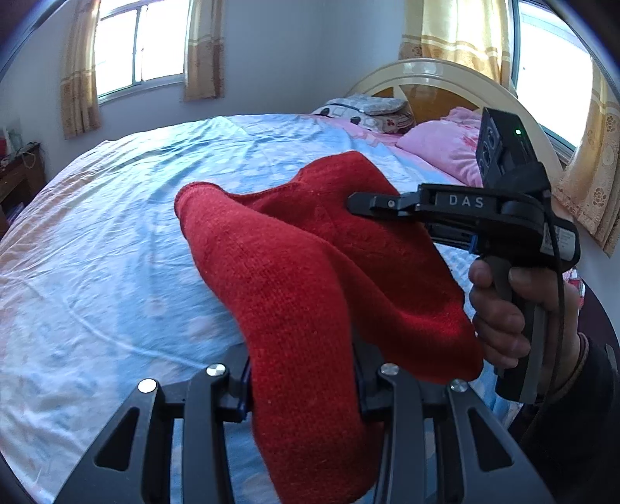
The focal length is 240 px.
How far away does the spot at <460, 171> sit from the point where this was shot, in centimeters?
60.8
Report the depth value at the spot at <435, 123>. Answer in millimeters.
739
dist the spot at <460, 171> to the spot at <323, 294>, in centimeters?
79.4
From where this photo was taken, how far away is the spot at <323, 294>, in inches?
3.4
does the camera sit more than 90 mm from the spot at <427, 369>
Yep
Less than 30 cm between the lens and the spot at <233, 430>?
Yep
